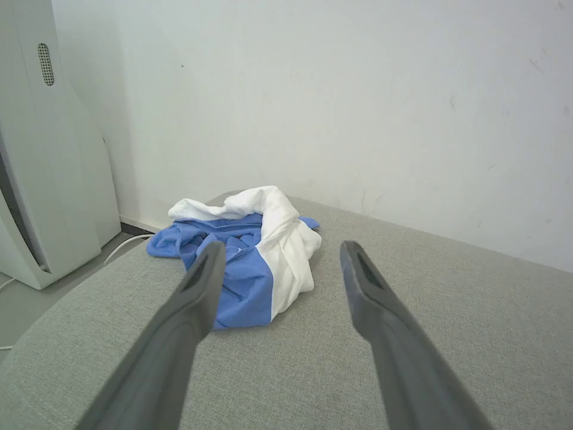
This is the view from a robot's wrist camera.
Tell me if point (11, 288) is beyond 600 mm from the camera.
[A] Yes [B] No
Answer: A
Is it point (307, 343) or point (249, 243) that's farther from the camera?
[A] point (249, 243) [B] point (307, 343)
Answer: A
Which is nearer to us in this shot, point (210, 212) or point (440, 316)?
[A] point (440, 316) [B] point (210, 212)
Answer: A
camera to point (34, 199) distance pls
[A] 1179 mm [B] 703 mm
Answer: B
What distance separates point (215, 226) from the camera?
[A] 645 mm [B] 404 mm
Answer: B
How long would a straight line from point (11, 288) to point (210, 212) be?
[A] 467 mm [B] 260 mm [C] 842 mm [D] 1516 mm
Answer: C
